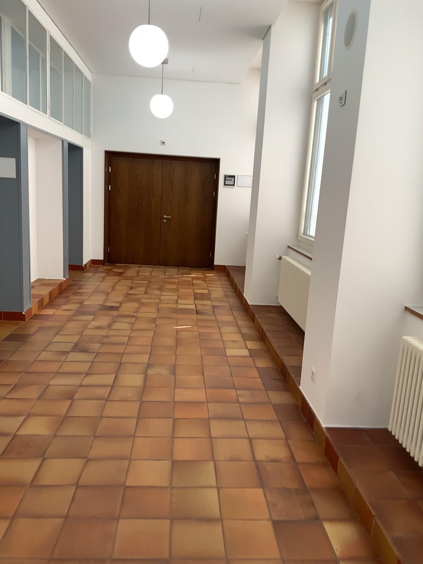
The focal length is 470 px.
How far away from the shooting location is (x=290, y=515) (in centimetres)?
234

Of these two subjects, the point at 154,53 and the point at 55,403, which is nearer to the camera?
the point at 55,403

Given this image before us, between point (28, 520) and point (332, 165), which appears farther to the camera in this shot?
point (332, 165)

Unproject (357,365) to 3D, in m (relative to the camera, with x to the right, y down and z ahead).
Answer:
(0.94, 0.58, 3.01)

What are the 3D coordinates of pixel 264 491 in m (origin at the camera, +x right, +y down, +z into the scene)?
(0.29, 1.16, 2.51)

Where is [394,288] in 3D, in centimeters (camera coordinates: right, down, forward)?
(116, 8, 294)

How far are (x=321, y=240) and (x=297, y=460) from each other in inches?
57.2

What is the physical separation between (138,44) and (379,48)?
253 cm

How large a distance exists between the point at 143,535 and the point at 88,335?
2.90 metres

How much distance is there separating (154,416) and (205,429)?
0.38 m

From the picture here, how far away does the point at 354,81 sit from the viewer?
2.69 m

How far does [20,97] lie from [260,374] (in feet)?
11.9

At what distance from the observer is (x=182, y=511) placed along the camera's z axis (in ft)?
7.63

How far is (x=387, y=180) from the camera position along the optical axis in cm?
281

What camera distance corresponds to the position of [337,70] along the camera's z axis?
2879 millimetres

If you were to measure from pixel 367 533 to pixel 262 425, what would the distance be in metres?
1.08

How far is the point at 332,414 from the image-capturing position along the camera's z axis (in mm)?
3111

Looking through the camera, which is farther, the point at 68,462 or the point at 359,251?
the point at 359,251

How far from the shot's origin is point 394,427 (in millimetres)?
2805

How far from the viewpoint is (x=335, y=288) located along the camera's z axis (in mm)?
2928

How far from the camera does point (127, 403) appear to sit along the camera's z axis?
3420 millimetres

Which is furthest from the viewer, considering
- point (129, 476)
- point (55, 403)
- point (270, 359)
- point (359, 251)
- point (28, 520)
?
point (270, 359)

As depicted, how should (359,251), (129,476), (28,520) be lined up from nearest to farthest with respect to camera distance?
(28,520) → (129,476) → (359,251)
